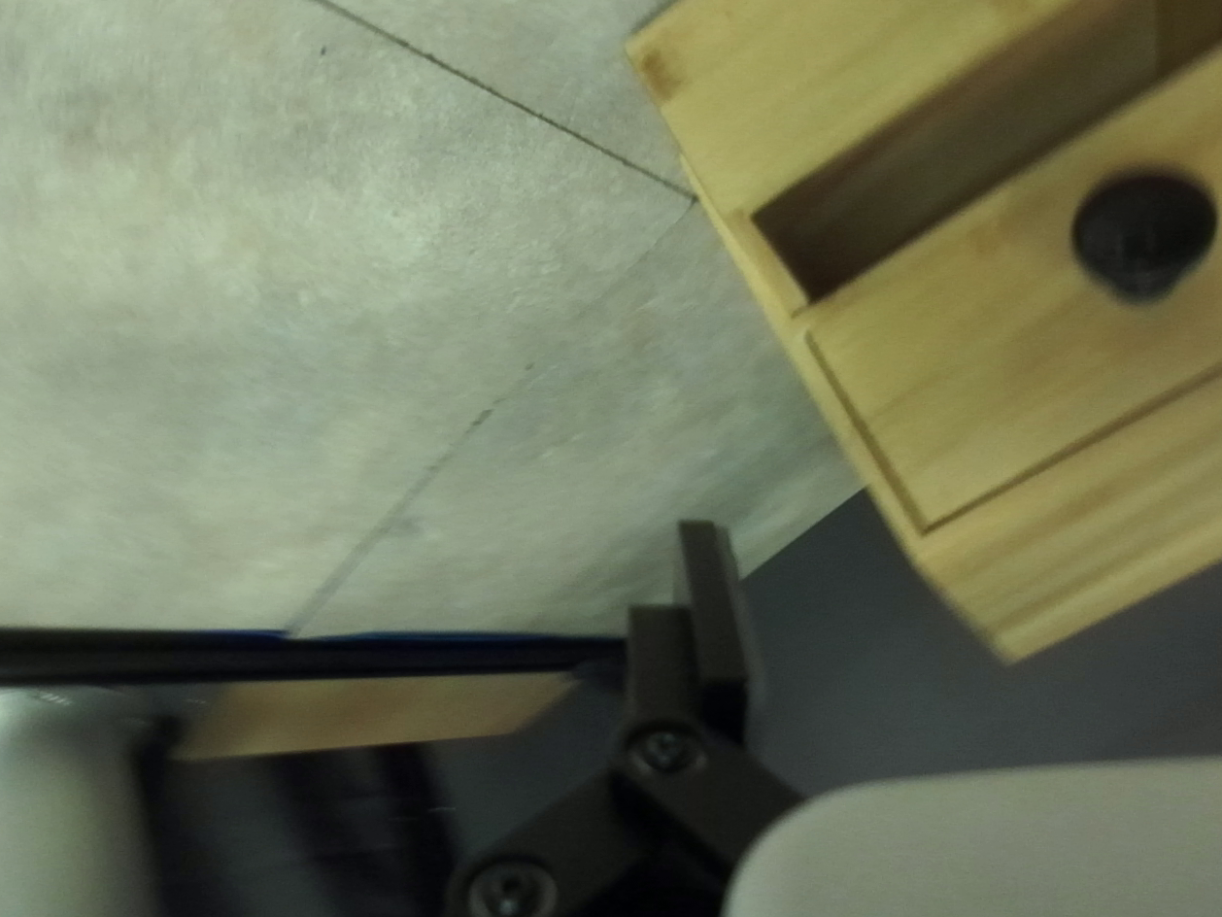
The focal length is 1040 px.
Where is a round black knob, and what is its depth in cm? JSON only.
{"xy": [1145, 227], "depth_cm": 23.7}
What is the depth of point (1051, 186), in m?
0.276
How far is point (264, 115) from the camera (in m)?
0.277
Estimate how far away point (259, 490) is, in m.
0.421
